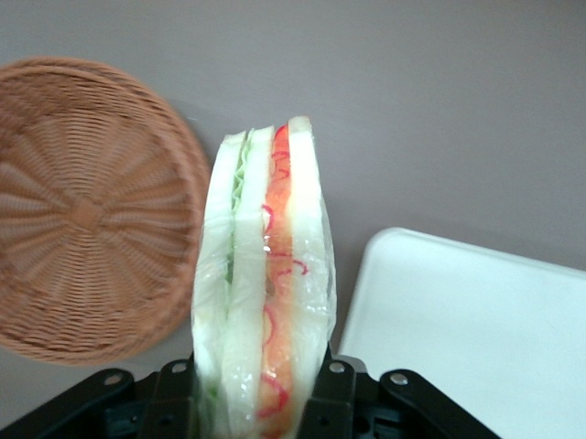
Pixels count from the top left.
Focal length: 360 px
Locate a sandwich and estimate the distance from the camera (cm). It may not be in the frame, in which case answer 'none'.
(265,293), 11.8 centimeters
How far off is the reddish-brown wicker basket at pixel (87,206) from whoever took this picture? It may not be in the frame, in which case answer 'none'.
37.0 centimeters.
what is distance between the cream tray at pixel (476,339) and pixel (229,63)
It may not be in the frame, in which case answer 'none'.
They're about 40.2 centimeters apart.
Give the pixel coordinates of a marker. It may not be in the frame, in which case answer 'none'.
none
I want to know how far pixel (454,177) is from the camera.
About 37.7 centimeters.
